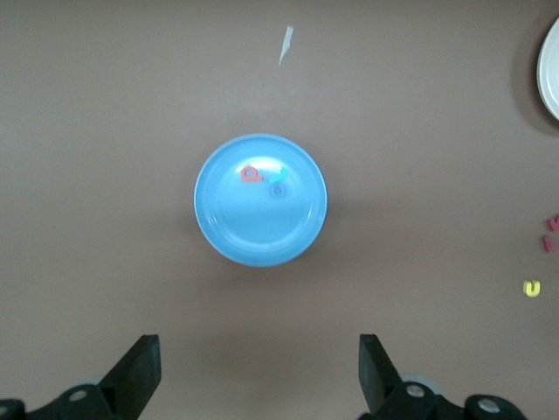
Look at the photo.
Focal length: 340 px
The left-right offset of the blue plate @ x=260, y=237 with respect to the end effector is 24 mm to the left.
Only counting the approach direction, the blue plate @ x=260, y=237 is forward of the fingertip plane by 367 mm.
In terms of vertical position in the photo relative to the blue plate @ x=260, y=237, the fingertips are further down.
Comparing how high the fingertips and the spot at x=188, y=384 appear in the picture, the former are higher.
